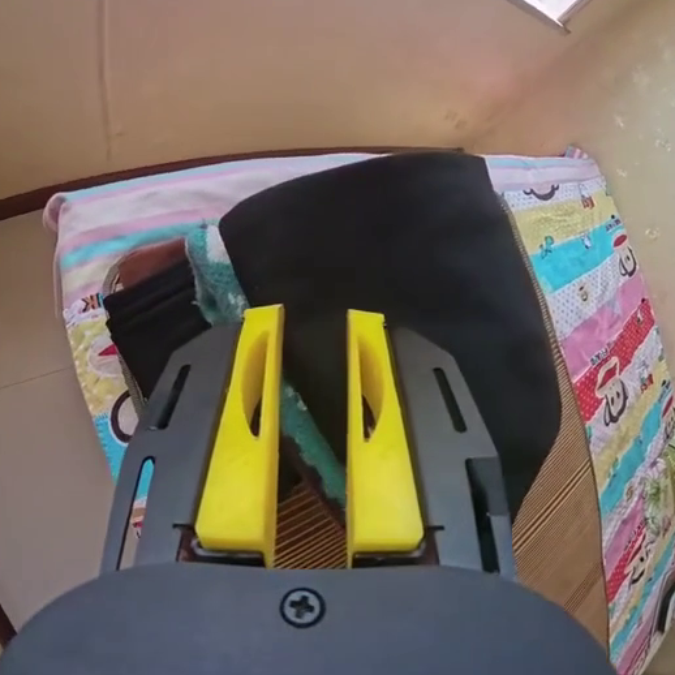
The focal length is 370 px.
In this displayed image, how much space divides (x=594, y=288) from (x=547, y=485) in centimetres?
69.9

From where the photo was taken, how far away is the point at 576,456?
2.476 feet

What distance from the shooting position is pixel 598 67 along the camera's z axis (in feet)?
3.300

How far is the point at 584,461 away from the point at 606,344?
0.423 m

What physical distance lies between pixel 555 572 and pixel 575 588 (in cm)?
13.8

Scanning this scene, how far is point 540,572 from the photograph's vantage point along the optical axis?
624mm

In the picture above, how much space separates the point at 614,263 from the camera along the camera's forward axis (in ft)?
3.681

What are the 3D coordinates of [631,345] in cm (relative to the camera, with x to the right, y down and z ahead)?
(104.4, 4.2, 106.4)

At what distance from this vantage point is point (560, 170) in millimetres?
1096

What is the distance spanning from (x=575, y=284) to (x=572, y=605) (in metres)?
0.888

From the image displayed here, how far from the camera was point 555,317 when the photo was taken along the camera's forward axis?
89.7cm

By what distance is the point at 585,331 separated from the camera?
3.102ft

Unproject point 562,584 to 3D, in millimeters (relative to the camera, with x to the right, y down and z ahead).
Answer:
(529, 578, 654)

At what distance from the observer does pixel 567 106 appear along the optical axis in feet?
4.005

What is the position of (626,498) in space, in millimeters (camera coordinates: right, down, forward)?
(900, 506, 875)

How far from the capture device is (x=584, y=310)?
0.967 m

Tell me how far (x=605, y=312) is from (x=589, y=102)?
911 millimetres
